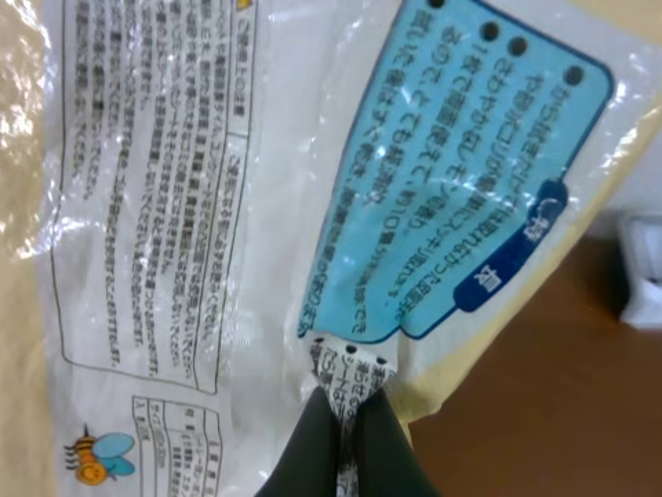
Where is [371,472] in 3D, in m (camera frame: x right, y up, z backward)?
(0.006, -0.031, -0.061)

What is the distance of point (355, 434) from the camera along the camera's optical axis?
0.245 feet

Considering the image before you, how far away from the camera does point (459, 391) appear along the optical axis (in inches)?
20.06

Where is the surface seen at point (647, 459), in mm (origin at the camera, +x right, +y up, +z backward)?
(337, -224, -455)

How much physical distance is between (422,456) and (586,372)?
22.3 cm

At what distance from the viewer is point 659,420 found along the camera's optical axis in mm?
477

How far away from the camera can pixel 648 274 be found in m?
0.511

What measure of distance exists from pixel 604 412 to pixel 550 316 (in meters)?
0.124

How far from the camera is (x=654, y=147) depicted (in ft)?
1.634

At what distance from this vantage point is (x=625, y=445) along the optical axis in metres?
0.464

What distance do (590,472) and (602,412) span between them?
0.070m

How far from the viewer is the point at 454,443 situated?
475 mm

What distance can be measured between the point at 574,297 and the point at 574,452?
0.199m

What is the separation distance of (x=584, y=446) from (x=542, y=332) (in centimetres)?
13.7

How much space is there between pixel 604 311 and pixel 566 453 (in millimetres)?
198

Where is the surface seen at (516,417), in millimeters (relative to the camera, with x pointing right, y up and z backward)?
(208, -189, -488)

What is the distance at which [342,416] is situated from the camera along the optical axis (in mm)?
79

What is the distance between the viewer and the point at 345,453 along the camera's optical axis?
0.067 metres
